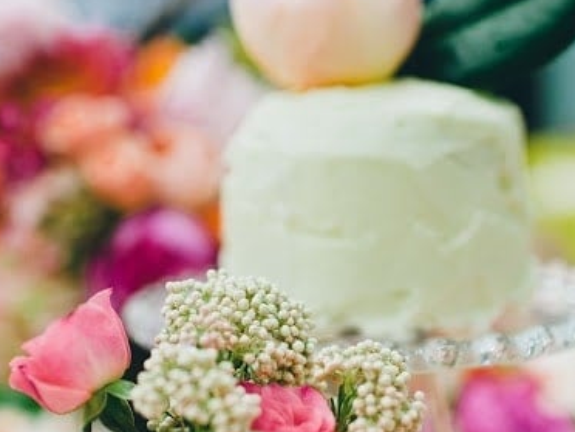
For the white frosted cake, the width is 148 mm.
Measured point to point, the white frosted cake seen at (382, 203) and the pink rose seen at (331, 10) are 95 mm apart.
